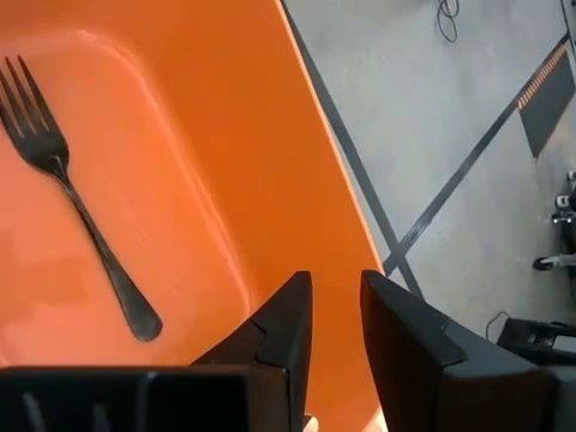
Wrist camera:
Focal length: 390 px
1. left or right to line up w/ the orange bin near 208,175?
left
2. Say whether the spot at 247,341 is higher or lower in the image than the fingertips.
lower
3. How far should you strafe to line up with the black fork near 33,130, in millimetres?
left by 162mm
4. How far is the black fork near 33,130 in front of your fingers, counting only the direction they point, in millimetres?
123mm
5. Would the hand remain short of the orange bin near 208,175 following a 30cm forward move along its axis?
nope
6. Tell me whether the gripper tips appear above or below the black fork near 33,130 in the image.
below
